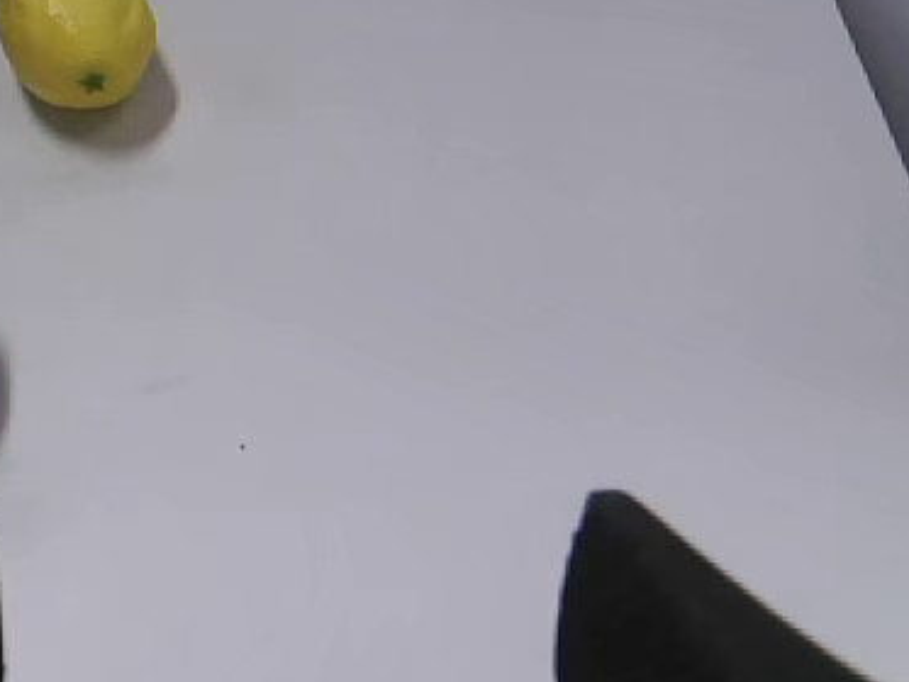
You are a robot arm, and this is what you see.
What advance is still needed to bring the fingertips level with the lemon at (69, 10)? Approx. 36.5 cm.
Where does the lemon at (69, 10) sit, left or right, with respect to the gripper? Left.
